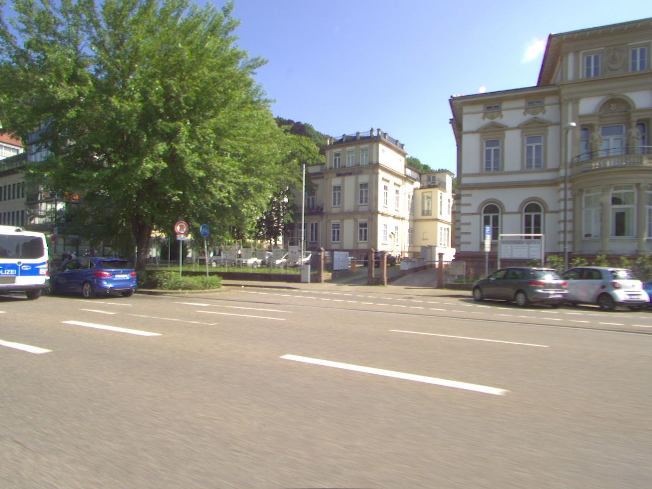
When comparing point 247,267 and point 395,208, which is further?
point 395,208

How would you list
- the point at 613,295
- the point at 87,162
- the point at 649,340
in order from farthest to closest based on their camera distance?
the point at 87,162, the point at 613,295, the point at 649,340

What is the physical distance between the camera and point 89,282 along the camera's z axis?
1509cm

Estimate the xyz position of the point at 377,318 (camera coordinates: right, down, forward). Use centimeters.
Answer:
(140, 192, 1069)

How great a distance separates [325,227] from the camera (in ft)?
158

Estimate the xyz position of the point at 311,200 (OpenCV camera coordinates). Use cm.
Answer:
(-188, -546, 5174)

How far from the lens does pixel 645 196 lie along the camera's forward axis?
21.2m

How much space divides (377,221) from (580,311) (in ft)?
101

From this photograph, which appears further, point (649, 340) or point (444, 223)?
point (444, 223)

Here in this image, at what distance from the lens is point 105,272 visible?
14.8 metres

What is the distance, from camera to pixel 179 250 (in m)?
32.6

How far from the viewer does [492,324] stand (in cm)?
1015

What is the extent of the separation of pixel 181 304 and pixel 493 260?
2052cm

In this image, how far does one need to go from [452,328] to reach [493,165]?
20.7 meters

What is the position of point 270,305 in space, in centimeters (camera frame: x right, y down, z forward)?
(-190, 200, 1366)

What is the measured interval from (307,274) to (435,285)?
25.3ft

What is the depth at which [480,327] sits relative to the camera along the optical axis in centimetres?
966

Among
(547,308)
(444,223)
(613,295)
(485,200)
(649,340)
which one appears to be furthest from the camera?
(444,223)

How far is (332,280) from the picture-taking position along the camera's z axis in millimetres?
26214

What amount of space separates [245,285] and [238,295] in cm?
711

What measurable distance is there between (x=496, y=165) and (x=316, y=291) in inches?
731

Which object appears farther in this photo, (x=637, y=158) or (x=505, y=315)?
(x=637, y=158)

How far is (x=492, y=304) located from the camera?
53.2ft
